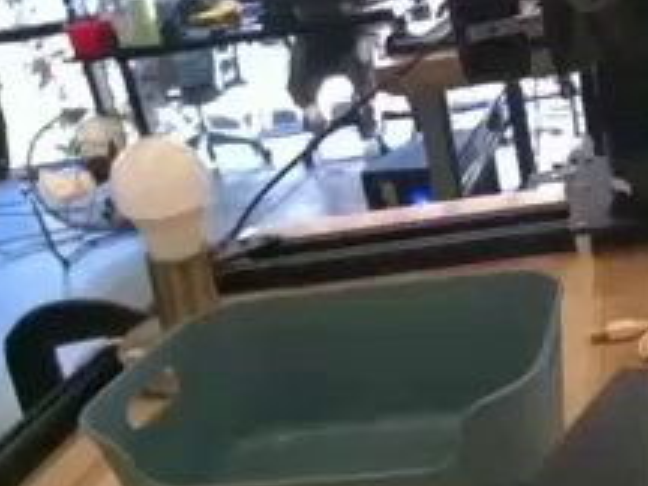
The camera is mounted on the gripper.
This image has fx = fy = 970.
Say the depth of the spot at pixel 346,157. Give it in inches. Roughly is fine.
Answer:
About 166 in
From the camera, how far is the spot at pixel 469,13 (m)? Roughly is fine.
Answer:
About 0.58 m
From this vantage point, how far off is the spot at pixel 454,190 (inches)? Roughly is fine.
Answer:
About 86 in
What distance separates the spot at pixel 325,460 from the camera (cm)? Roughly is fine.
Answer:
About 52 cm
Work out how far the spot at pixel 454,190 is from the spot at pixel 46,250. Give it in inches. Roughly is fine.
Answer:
About 112 in
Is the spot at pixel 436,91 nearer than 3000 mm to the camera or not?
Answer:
Yep
